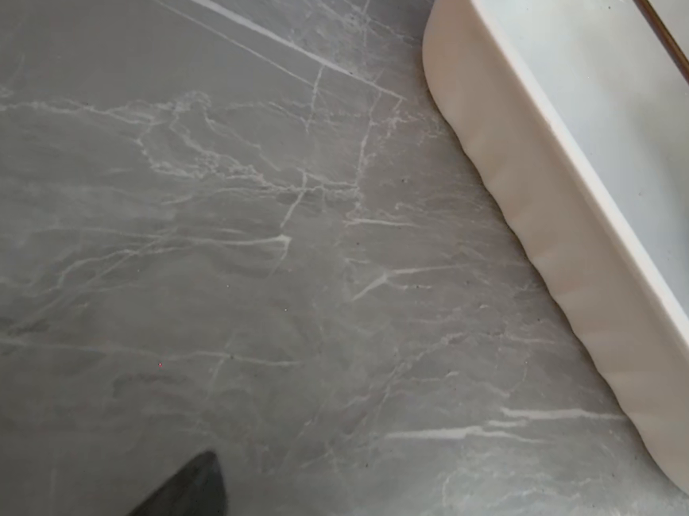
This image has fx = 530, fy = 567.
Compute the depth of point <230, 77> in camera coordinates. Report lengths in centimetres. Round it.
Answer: The camera is 20 centimetres from point <230, 77>.
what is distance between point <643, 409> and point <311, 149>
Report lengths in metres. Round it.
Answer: Estimated: 0.14 metres.
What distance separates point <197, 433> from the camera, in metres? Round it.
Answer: Point <197, 433> sits about 0.17 metres away.
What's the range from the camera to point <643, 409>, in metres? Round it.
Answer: Depth: 0.17 metres.
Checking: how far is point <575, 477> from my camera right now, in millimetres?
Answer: That's 184 millimetres.
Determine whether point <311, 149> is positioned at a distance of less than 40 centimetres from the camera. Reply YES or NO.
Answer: YES
